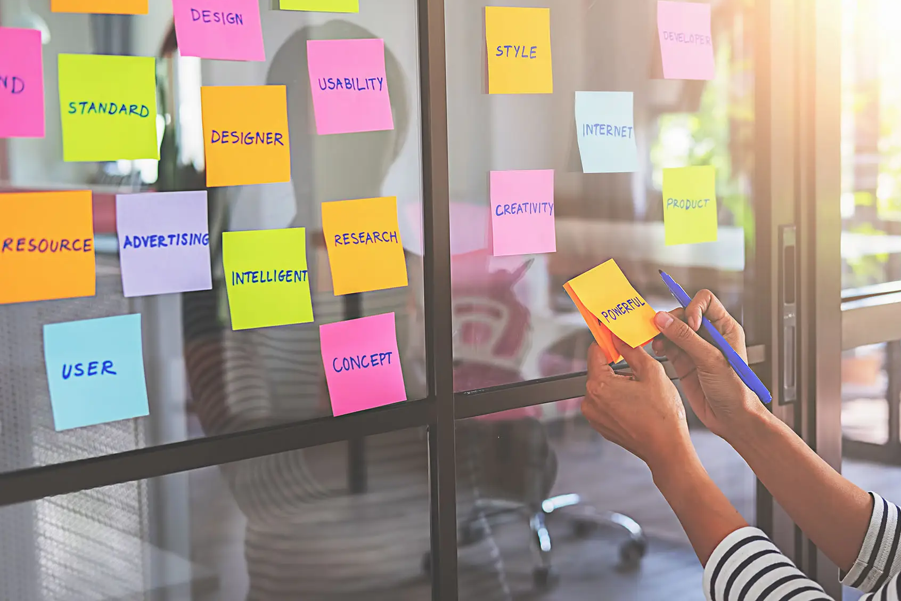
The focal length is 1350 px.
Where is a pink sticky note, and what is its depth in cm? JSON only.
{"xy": [362, 363], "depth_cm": 109.7}
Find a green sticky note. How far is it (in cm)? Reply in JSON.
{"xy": [107, 106], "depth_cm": 97.4}
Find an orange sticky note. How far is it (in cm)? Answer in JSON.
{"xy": [612, 308], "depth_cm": 109.0}
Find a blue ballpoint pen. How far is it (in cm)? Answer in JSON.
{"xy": [721, 343], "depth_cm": 106.5}
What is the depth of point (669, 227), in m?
1.284
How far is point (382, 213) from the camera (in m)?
1.103
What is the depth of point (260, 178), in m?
1.044
